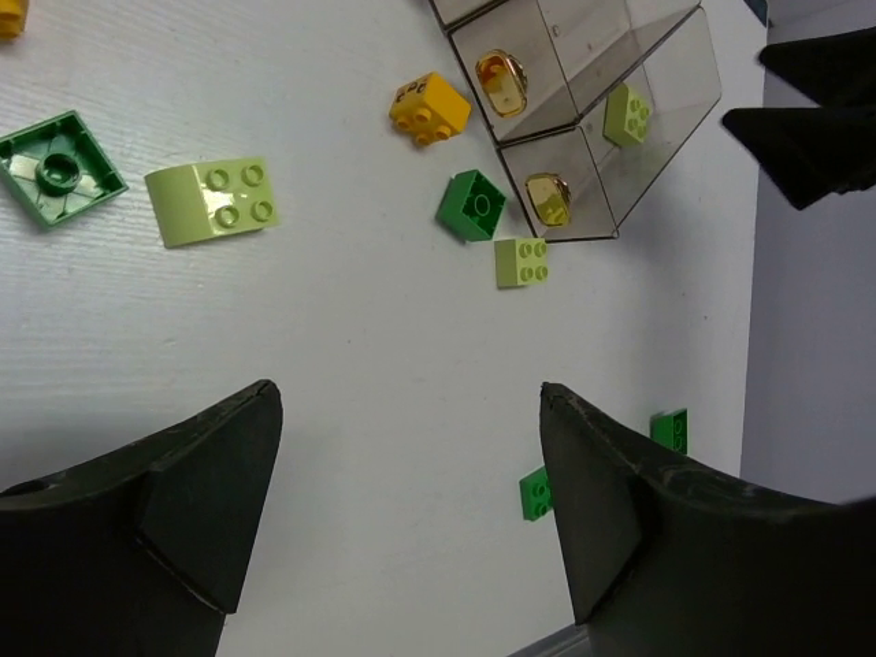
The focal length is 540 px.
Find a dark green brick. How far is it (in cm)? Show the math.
Position in the image: (472, 207)
Opposite edges: (459, 238), (484, 175)
Apparent span = sqrt((484 - 459)^2 + (238 - 175)^2) = 68 px
Real span ≈ 4.2 cm
Distance from the camera = focal length * real span / apparent span = 540 * 4.2 / 68 = 33.4 cm
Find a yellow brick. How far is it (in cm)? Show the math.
Position in the image: (429, 107)
Opposite edges: (404, 86), (454, 136)
Apparent span = sqrt((454 - 404)^2 + (136 - 86)^2) = 71 px
Real span ≈ 4.1 cm
Distance from the camera = focal length * real span / apparent span = 540 * 4.1 / 71 = 31.2 cm
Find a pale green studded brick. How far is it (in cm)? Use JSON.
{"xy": [212, 203], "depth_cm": 23.1}
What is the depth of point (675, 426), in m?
0.51
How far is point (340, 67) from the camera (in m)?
0.29
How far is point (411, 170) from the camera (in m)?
0.32
